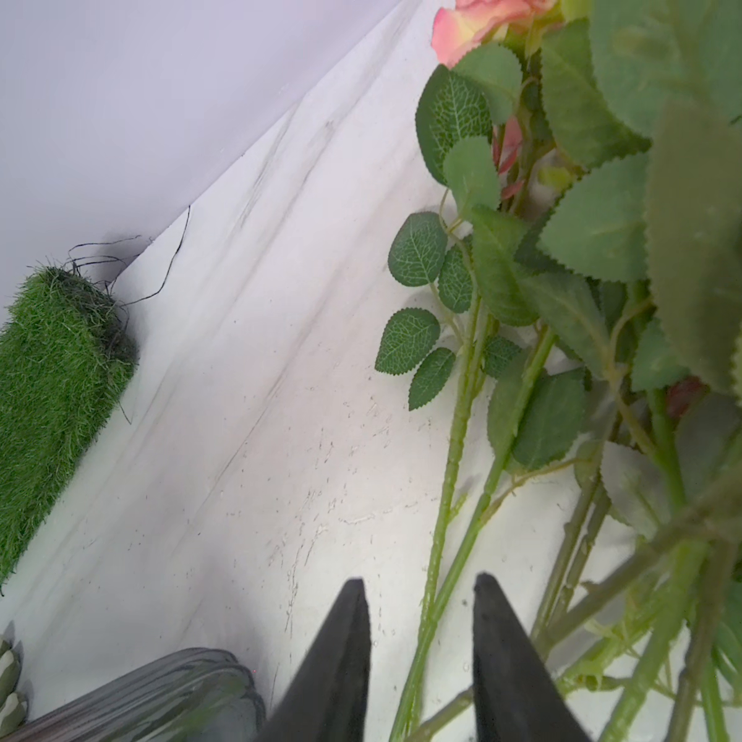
> Along the approach direction, how far is the green stem at x=411, y=694 past the fingertips?
around 4.1 centimetres
> how much to move the arm left or right and up or down so it lines up with the green stem at x=411, y=694
left 0.2 centimetres, down 11.6 centimetres
